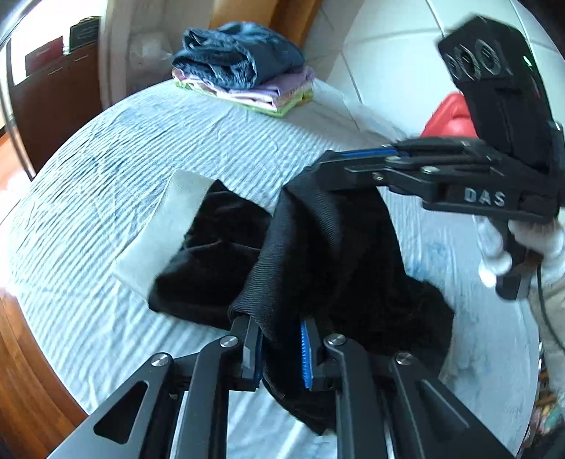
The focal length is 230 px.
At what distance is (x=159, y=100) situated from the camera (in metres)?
0.340

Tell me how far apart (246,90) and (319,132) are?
15.7 centimetres

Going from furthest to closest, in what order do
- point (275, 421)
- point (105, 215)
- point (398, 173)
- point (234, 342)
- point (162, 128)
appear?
1. point (162, 128)
2. point (105, 215)
3. point (275, 421)
4. point (398, 173)
5. point (234, 342)

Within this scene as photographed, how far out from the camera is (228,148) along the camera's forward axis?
0.990ft

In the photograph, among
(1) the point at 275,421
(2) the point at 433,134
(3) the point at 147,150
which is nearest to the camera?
(1) the point at 275,421

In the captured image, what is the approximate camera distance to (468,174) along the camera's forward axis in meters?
0.073

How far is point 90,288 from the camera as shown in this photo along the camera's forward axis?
0.486ft

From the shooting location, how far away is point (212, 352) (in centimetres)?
6.8

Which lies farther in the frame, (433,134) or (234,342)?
(433,134)

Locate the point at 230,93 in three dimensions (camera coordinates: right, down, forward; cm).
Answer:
(-9.2, -24.5, 34.6)

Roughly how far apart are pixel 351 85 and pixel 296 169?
71.0 cm

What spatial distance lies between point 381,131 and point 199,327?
21.99 inches

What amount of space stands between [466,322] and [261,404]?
33.1 cm

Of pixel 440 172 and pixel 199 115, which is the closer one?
pixel 440 172

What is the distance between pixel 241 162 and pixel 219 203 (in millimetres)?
107

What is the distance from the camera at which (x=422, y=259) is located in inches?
11.46

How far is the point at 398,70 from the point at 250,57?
2.207 feet

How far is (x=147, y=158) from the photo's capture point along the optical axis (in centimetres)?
25.3

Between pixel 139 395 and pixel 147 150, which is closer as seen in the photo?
pixel 139 395

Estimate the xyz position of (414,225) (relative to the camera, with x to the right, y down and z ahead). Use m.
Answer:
(0.218, -0.009, 0.330)

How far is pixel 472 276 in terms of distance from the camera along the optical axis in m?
0.317

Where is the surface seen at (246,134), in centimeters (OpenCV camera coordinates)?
(-5.6, -15.0, 33.2)

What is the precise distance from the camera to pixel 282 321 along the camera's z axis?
93 mm
